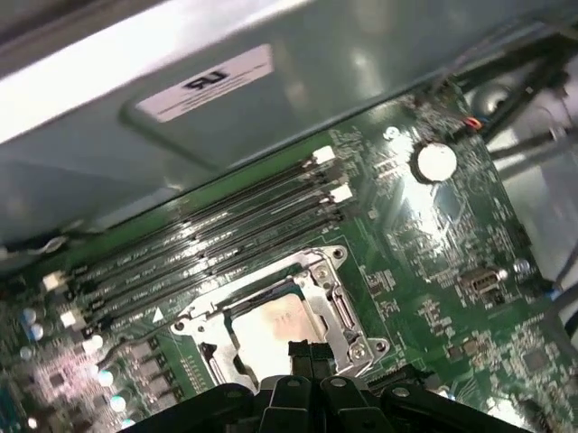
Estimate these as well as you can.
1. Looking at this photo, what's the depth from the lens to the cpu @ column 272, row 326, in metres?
~0.187 metres.
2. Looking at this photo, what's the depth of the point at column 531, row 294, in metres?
~0.194 metres.
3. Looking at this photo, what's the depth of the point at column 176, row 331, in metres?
~0.195 metres.
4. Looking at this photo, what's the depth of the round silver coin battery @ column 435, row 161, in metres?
~0.186 metres.
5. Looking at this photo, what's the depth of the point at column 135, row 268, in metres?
~0.192 metres.
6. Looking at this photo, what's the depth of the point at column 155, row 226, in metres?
~0.191 metres.
